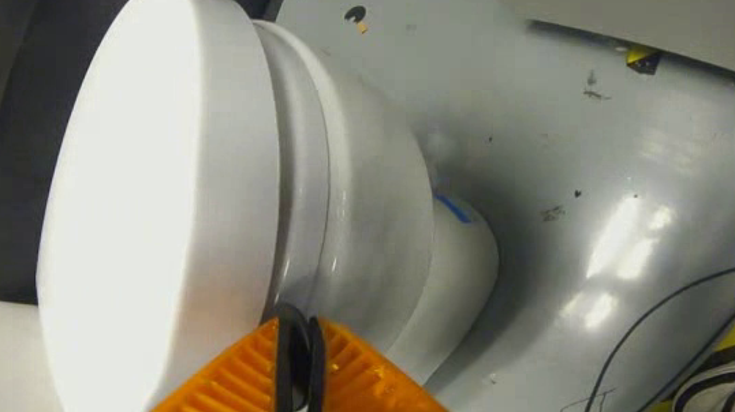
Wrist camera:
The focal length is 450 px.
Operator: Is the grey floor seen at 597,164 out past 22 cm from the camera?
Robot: Yes.
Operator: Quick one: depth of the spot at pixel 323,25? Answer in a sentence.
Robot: The distance between the lens and the spot at pixel 323,25 is 72.8 cm.
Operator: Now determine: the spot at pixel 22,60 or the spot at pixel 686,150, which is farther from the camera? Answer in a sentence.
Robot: Depth comparison of the spot at pixel 22,60 and the spot at pixel 686,150: the farther is the spot at pixel 22,60.
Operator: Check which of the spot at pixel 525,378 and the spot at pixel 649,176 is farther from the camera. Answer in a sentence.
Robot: Comparing the spot at pixel 649,176 and the spot at pixel 525,378, the more distant object is the spot at pixel 525,378.
